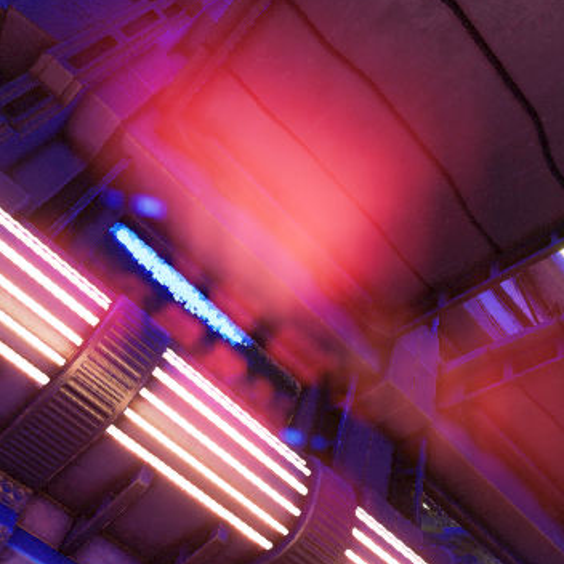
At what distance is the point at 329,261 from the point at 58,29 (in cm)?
364

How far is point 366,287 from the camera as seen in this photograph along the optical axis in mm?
6581

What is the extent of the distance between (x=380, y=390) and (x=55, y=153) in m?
4.50

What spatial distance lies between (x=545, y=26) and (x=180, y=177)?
3.46 meters

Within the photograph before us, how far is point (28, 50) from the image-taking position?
15.7 ft

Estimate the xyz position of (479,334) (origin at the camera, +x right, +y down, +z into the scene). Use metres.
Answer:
(3.42, 0.97, 9.35)

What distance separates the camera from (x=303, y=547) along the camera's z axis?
326 cm

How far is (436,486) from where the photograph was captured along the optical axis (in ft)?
23.3

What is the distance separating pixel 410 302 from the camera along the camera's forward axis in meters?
6.60

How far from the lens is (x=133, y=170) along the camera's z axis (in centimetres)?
541

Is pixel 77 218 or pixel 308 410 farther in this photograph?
pixel 308 410

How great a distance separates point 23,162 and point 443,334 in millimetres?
7322

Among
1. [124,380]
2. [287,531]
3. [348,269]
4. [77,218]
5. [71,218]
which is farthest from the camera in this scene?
[348,269]

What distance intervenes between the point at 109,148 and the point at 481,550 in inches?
292

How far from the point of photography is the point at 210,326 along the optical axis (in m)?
5.79

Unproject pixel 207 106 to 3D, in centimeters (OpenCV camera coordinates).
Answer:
(-83, -185, 571)

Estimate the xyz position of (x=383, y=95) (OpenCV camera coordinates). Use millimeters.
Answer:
(951, -1772, 5346)

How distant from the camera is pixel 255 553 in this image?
11.0 ft

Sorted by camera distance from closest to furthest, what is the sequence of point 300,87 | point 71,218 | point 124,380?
point 124,380
point 71,218
point 300,87

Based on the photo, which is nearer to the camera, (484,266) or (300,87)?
(300,87)

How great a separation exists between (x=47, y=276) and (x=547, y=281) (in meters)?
10.0

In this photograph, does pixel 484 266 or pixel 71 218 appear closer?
pixel 71 218

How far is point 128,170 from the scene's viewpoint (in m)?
5.41
